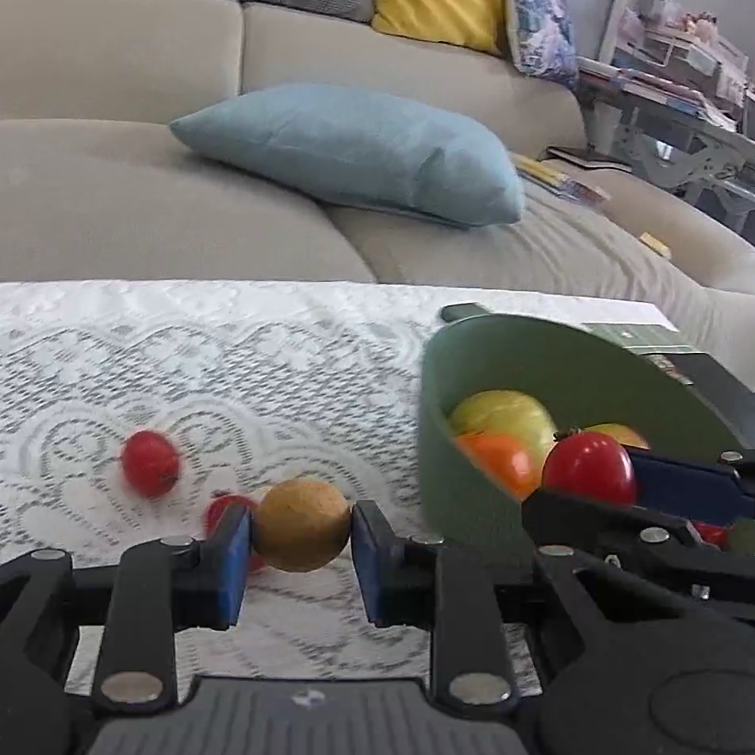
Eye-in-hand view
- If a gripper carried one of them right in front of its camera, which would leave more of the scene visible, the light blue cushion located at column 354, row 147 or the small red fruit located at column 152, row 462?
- the small red fruit
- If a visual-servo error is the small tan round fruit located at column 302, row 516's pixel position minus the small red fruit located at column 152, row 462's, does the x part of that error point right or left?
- right
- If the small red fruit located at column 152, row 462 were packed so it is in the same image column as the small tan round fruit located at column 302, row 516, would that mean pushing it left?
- no
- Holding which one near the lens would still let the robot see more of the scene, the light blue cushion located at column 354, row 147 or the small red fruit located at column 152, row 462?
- the small red fruit
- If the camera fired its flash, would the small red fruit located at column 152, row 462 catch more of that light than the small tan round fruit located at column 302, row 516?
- no
